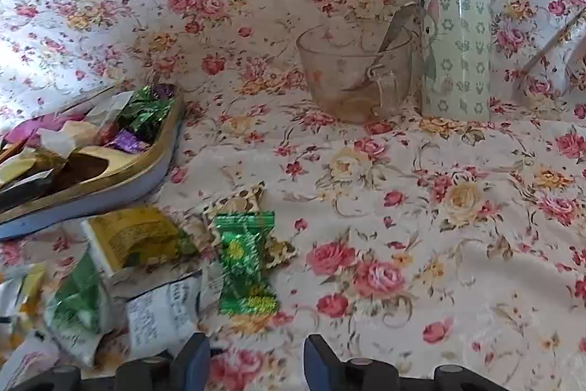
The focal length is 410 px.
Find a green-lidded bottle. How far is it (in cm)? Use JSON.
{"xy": [455, 20], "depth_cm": 27.5}
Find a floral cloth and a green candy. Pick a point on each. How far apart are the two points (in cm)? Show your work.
Floral cloth: at (496, 240), depth ≈ 21.1 cm
Green candy: at (243, 262), depth ≈ 22.0 cm
Gap across the image ≈ 14.7 cm
Depth gap = 22.0 - 21.1 = 0.9 cm
Distance = sqrt(gap across the image^2 + depth gap^2) = sqrt(14.7^2 + 0.9^2) = 14.7 cm
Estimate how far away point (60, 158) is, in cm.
31.4
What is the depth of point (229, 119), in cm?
37.6
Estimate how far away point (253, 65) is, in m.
0.428
